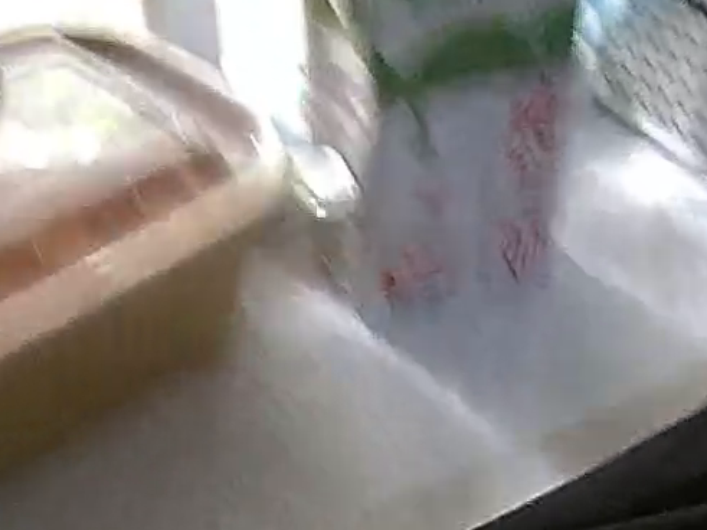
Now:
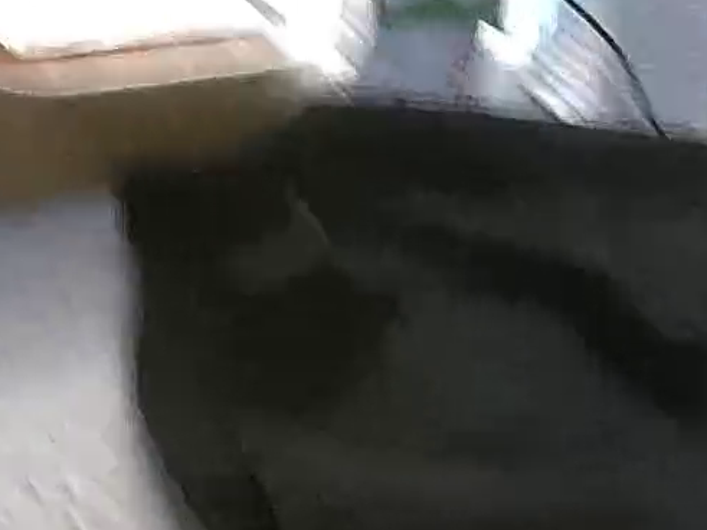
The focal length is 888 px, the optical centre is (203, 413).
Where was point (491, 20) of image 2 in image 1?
[566, 48]
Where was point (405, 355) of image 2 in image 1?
out of view
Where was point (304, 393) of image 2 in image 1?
out of view
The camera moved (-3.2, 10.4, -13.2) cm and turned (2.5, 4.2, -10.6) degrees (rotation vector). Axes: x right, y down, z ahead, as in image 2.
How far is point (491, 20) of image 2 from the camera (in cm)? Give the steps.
In image 1: (566, 48)
Lens distortion: too large to triangulate
Depth ≈ 34.1 cm
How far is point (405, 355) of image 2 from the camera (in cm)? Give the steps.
In image 1: out of view, so can't triangulate
Depth ≈ 27.6 cm
